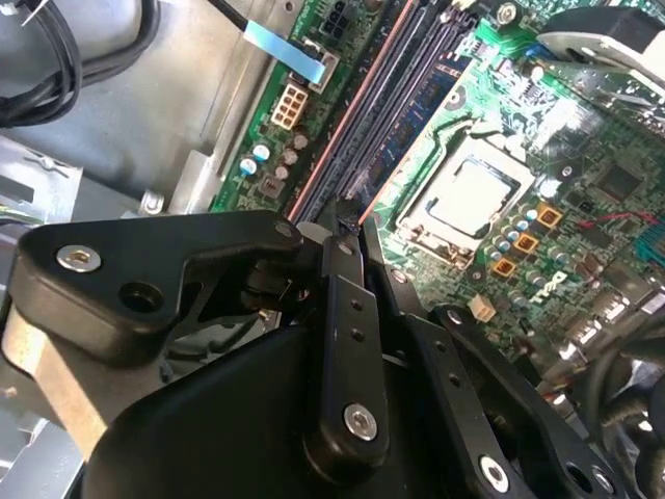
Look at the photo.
> Depth to the spot at pixel (88, 381), please.
~2.5 inches
> For this image, determine the depth of the spot at pixel (452, 203).
~8.6 inches
> Say whether the spot at pixel (237, 415) sits closer to the lens than the spot at pixel (100, 58) does. Answer yes or no.
yes
> Estimate the camera's range to the spot at pixel (315, 306).
~3.9 inches
> What's the distance from my viewpoint to the spot at pixel (265, 265)?
~4.1 inches
